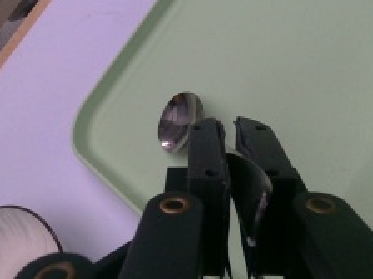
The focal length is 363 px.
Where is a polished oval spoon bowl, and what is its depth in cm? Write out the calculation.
Location: (179, 122)
Endpoints: (162, 148), (193, 94)
Size in the image = √((193 - 162)² + (148 - 94)²) = 62 px
True size ≈ 3.6 cm
Depth = focal length · true size / size in the image = 363 · 3.6 / 62 = 21.1 cm
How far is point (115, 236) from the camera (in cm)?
20.8
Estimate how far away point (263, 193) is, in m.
0.08
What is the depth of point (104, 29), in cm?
32.0
